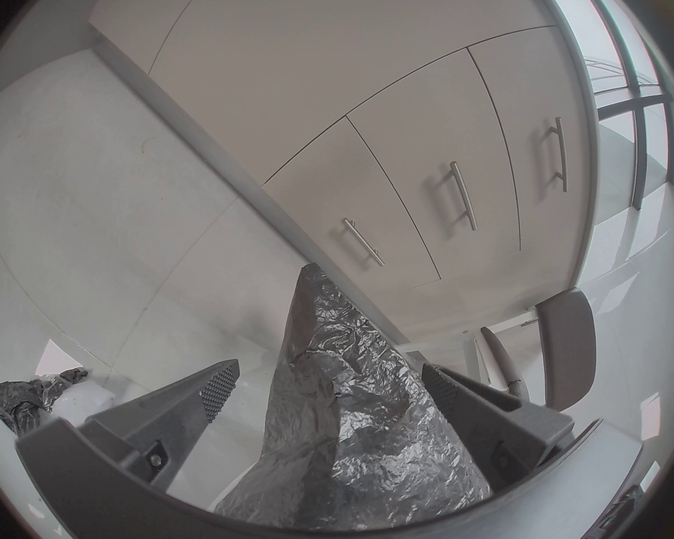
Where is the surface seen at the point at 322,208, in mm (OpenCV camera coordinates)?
(-31, -129, 403)

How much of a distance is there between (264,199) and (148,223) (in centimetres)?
27.6

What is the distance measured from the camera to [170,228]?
295 mm

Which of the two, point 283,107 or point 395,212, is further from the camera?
point 395,212

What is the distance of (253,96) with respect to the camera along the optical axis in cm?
24.5

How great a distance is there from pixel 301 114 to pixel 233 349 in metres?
0.441

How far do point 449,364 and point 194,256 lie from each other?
1.270 m

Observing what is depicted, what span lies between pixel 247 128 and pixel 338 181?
0.198 m

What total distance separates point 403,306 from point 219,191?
24.87 inches

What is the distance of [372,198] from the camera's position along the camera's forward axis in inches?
14.55

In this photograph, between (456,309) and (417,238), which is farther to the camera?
(456,309)

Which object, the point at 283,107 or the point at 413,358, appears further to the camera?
the point at 413,358

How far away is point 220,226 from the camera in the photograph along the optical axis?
0.393 m

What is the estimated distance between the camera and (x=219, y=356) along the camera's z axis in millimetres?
306

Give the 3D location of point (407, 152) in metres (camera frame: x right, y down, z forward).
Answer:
(0.120, -0.197, 0.293)

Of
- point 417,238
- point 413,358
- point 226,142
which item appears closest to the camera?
point 226,142

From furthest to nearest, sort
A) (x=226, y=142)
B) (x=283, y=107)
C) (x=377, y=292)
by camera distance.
(x=377, y=292) > (x=226, y=142) > (x=283, y=107)

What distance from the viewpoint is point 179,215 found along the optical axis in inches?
12.44

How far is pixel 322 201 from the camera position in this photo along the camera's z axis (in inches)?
15.41

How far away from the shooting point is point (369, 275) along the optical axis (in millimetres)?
536

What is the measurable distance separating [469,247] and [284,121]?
46.6 cm

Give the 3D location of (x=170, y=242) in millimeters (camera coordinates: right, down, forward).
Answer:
(-309, -50, 291)

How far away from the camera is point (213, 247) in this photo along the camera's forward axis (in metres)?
0.366
